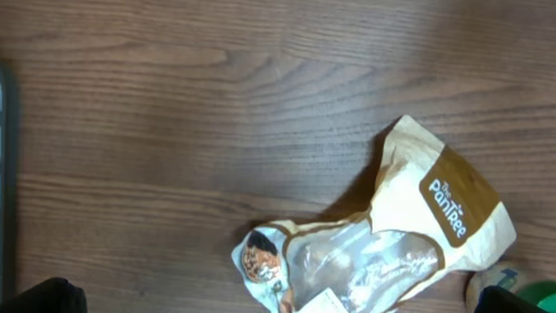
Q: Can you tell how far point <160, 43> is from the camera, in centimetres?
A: Depth: 35.8 cm.
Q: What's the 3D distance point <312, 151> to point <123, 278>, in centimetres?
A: roughly 20.1 cm
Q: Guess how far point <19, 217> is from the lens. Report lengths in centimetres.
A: About 35.6 cm.
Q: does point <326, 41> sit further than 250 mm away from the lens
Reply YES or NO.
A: YES
